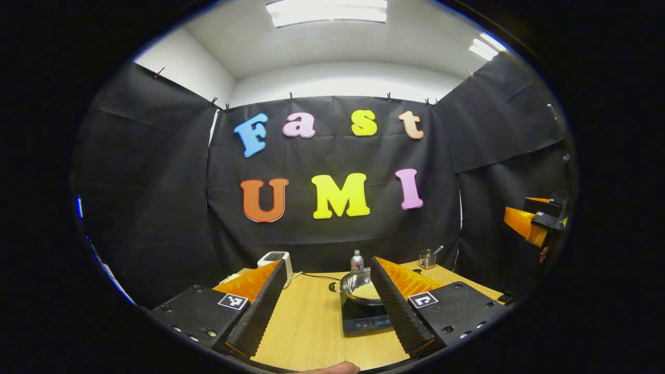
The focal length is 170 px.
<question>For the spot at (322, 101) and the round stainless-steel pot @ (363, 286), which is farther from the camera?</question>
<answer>The spot at (322, 101).</answer>
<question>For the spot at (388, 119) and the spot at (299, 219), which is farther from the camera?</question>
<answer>The spot at (388, 119).</answer>
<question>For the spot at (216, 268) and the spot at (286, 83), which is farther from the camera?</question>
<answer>The spot at (286, 83).</answer>
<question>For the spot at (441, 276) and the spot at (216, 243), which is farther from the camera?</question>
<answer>The spot at (216, 243).</answer>
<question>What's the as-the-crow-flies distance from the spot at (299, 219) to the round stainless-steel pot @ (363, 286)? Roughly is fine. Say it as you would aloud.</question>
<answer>Five hundred ninety-nine millimetres.</answer>
